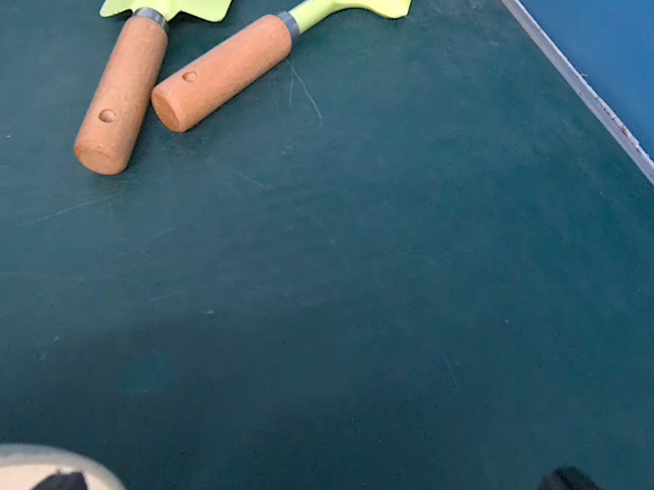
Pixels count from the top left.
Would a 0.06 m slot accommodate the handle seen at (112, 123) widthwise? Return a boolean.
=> True
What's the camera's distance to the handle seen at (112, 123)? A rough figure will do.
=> About 23 cm.
